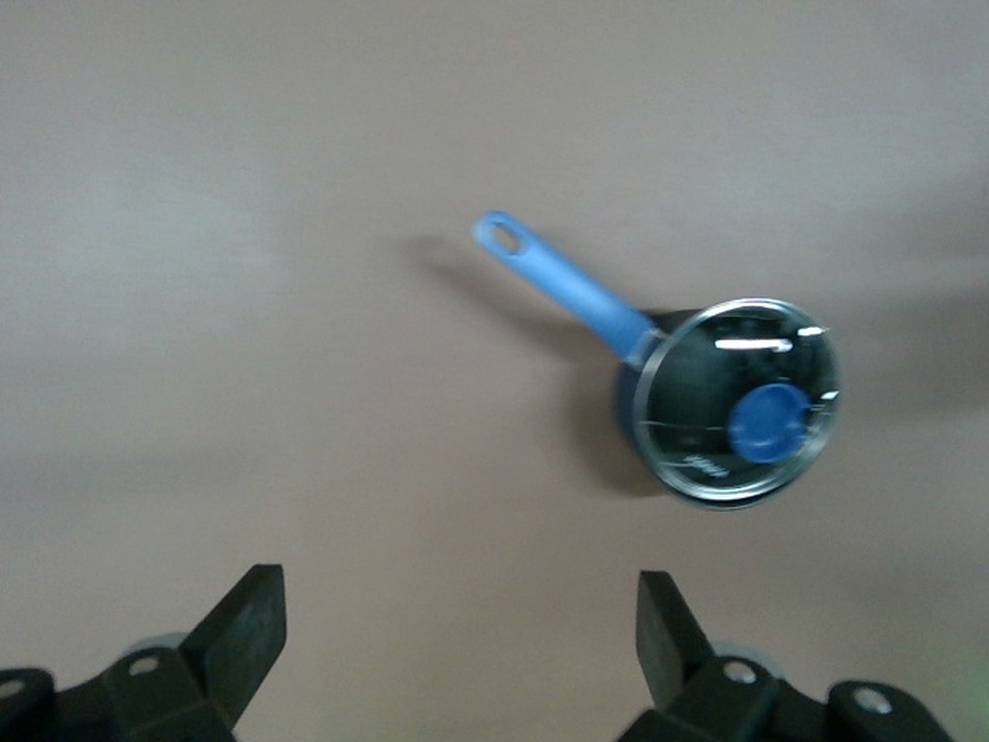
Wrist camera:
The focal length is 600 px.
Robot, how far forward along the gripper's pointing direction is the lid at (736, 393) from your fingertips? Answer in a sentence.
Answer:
Moving straight along its axis, the tool tip reaches the level of the lid at (736, 393) after 31.5 cm.
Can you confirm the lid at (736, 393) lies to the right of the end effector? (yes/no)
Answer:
Yes
